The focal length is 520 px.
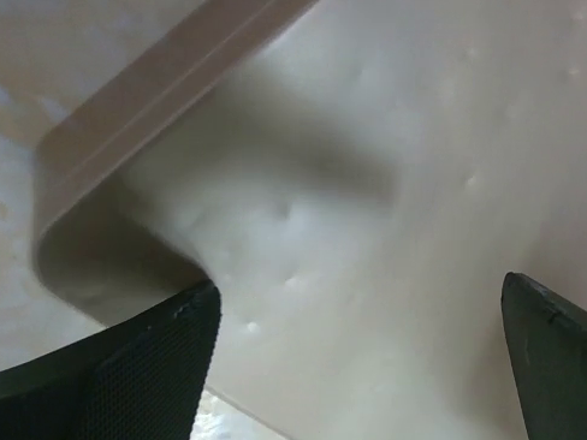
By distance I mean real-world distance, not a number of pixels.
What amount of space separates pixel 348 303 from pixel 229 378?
0.148 ft

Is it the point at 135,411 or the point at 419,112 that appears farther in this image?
the point at 419,112

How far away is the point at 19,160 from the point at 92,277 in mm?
70

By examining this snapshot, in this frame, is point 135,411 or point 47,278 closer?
point 135,411

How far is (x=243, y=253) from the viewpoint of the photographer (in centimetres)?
15.1

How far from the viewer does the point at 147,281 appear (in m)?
0.143

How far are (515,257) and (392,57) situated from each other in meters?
0.105

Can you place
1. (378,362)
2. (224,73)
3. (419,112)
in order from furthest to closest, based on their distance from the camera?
(378,362) → (419,112) → (224,73)

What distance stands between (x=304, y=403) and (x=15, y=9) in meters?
0.157

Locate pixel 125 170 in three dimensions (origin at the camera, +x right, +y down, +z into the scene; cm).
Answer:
(-3.9, -1.2, 12.8)

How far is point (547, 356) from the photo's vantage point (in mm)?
106

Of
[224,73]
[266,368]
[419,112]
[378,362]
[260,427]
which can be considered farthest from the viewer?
[260,427]

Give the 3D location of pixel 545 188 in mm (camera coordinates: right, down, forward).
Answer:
(97, -12, 190)

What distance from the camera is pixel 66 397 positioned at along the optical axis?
0.259 ft

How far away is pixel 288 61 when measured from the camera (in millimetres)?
130

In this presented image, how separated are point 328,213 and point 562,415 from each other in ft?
0.272

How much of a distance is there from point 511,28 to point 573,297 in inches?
5.55

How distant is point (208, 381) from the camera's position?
16.6cm

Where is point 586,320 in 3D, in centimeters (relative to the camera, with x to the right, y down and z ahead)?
(6.0, 2.1, 10.0)

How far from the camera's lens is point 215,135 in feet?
0.433

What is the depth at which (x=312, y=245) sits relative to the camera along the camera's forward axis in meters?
0.159

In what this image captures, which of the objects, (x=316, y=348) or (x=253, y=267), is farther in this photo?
(x=316, y=348)

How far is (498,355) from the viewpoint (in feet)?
0.744
